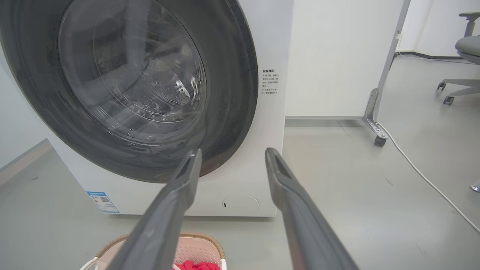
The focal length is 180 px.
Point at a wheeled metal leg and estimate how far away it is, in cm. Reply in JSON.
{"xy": [367, 119], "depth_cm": 104.6}
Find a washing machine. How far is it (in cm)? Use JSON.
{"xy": [150, 76], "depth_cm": 41.2}
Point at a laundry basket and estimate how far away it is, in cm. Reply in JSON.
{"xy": [199, 248], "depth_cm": 45.6}
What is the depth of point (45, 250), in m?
0.569
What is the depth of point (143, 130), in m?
0.453
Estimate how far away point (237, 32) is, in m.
0.302
